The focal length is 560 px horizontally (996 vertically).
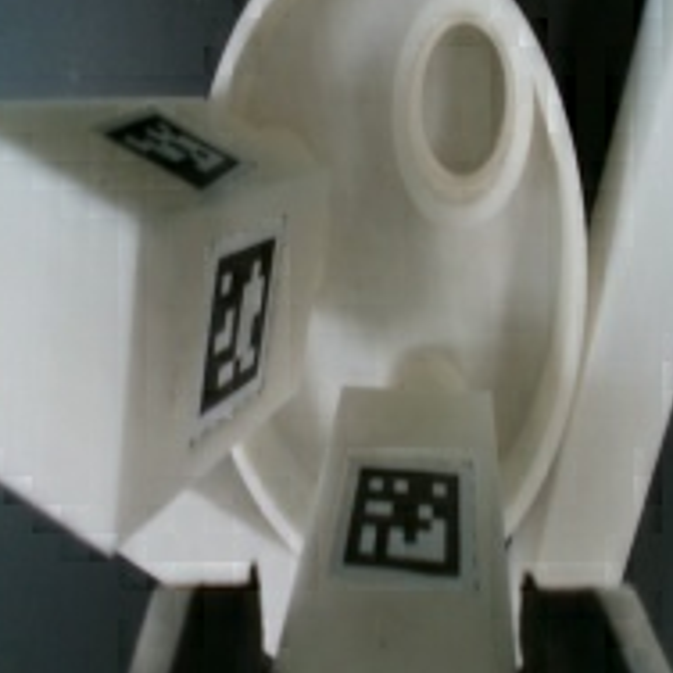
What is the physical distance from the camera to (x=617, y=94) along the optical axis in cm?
15.1

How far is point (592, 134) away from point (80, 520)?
137mm

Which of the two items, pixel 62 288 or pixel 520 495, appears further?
pixel 520 495

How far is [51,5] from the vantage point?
183mm

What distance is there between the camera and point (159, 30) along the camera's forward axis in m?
0.177

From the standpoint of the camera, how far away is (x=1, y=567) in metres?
0.224

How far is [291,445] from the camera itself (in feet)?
0.564

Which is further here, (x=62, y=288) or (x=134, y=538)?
(x=134, y=538)

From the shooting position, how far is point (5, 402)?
99 mm

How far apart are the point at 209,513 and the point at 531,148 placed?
0.110 m

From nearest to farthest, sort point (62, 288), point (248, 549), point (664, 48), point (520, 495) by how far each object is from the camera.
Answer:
point (62, 288) → point (664, 48) → point (520, 495) → point (248, 549)

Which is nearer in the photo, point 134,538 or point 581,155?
point 581,155

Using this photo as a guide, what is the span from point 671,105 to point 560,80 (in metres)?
0.035

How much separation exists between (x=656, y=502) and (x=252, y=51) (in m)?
0.139

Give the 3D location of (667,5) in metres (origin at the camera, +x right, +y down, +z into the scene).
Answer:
(0.077, -0.044, 0.130)

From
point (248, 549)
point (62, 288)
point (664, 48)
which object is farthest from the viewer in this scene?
point (248, 549)

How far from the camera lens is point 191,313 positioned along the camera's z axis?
0.343ft

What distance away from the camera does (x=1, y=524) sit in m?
0.221

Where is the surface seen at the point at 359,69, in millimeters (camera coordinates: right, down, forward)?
(7, -42, 159)

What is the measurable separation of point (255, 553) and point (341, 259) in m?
0.055

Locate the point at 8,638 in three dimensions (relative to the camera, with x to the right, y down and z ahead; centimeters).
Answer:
(-13.0, 6.7, 22.9)

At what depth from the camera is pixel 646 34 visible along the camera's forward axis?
0.463 feet

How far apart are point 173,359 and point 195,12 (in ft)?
0.303
